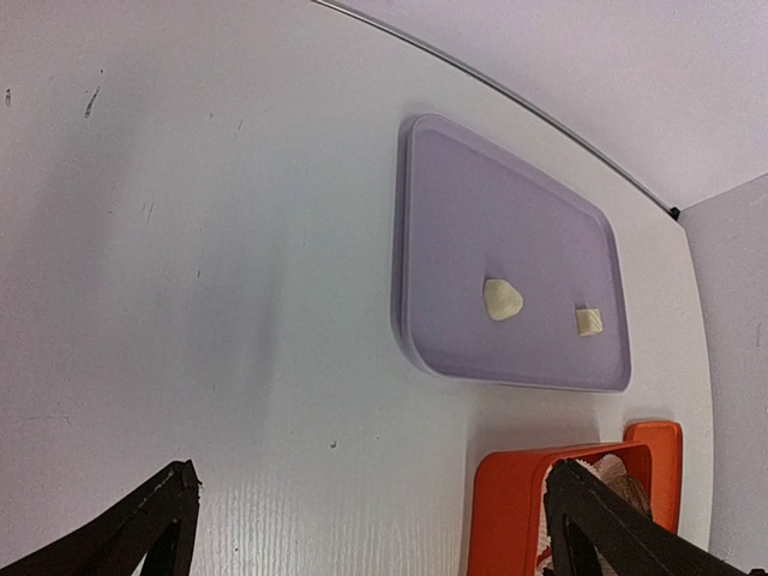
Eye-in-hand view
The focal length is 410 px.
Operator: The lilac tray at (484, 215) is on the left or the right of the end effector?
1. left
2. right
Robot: 2
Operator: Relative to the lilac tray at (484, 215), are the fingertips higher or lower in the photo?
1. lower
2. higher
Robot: 1
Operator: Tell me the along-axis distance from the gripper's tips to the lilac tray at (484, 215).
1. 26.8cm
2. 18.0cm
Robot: 1
